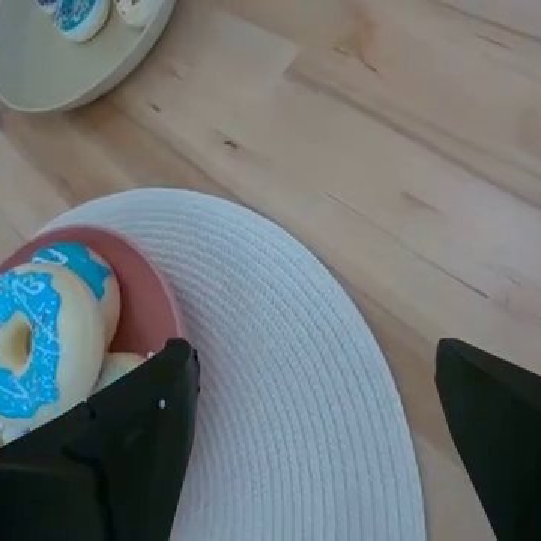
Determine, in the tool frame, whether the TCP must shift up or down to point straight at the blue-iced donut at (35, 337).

Down

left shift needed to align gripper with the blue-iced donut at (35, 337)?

Yes

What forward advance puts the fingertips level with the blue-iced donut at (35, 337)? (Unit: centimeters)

11.3 cm

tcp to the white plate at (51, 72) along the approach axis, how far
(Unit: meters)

0.329 m

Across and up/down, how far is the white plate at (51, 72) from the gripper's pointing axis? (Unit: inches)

7.4 in to the left, 2.8 in up

